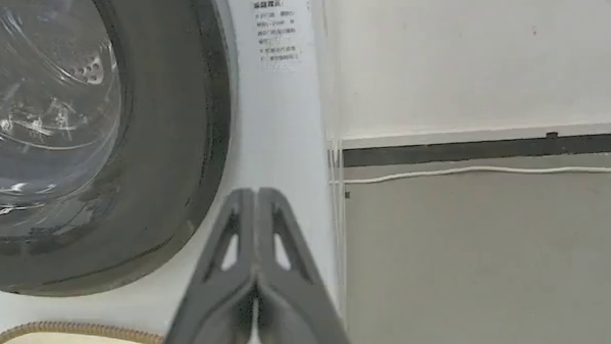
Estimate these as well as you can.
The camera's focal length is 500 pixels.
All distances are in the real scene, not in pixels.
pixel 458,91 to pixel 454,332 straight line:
461 millimetres
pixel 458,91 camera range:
975 millimetres
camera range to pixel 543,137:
1002 millimetres
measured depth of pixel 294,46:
383 millimetres
